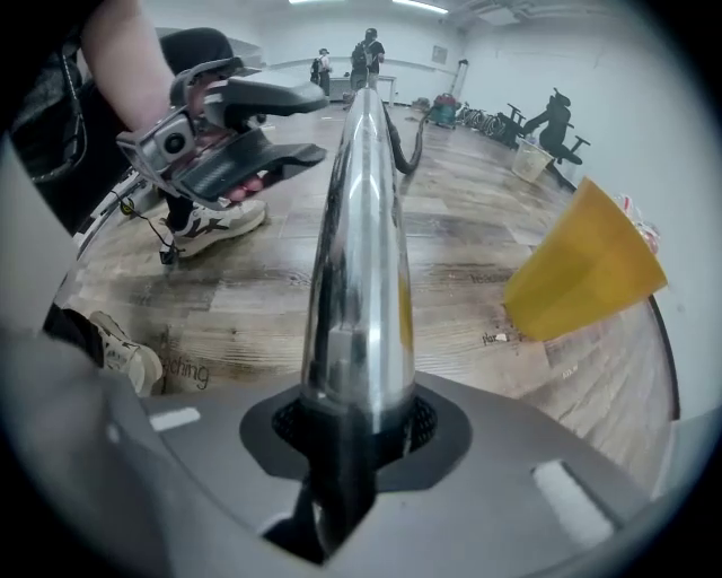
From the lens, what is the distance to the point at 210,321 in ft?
0.870

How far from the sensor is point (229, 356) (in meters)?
0.237

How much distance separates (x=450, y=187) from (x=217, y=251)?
30.94 inches

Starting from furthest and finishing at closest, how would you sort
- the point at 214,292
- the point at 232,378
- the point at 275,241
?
1. the point at 275,241
2. the point at 214,292
3. the point at 232,378

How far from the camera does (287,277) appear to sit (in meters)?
0.322

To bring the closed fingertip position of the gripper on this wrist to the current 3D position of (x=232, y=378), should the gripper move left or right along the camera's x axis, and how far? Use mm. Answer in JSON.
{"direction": "left", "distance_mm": 198}

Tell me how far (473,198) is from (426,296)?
0.506 meters

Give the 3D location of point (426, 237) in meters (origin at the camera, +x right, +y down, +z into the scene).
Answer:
(0.165, -0.114, 0.395)

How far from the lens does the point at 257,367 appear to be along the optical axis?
0.234m

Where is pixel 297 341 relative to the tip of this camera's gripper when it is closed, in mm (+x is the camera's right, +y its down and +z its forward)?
(-94, 40, 154)

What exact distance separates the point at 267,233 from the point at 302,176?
0.313 meters

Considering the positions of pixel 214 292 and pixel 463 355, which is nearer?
pixel 463 355

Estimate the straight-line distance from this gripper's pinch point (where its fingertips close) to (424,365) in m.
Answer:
0.193

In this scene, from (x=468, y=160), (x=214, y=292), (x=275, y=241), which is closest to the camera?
(x=214, y=292)

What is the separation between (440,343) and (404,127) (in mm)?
1879

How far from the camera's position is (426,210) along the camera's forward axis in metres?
0.459

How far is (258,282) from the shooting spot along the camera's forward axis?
1.027 ft

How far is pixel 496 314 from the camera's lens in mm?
291

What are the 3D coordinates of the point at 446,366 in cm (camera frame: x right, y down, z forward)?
(14.0, 13.3, 24.4)

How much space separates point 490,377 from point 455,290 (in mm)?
175

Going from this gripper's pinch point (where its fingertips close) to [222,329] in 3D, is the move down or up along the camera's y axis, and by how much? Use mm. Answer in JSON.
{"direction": "down", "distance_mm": 29}

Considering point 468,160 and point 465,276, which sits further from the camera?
point 468,160

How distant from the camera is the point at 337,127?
1.061 metres

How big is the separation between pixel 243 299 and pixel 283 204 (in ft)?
1.000

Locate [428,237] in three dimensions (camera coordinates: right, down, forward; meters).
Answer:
(0.168, -0.114, 0.395)

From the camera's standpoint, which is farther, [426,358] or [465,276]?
[465,276]

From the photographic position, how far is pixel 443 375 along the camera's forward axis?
0.237m
